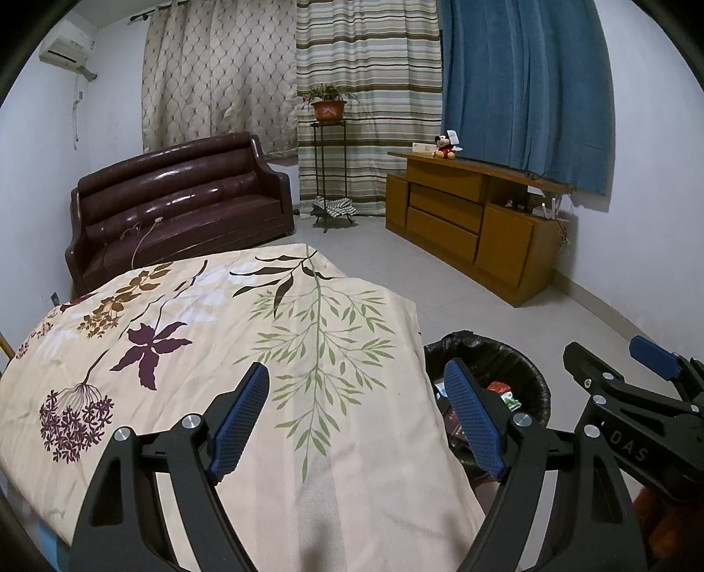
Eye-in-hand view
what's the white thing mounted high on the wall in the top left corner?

an air conditioner

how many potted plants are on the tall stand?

there is one potted plant on the stand.

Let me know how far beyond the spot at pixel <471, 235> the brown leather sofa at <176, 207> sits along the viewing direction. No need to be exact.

0.3 m.

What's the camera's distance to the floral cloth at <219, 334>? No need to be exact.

0.3 m.

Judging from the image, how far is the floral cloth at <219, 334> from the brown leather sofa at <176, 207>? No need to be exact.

2.1 m.

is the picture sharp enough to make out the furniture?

yes, it's fairly clear

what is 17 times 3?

51

